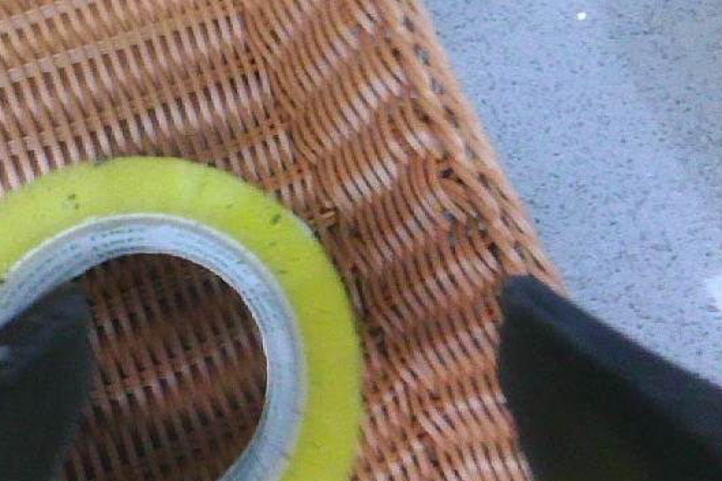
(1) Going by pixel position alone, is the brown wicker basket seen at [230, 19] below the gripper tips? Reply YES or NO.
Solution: NO
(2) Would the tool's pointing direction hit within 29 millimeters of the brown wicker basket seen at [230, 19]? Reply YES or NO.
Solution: NO
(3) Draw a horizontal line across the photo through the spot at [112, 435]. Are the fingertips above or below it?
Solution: above
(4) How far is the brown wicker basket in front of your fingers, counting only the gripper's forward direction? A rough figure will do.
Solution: 163 millimeters
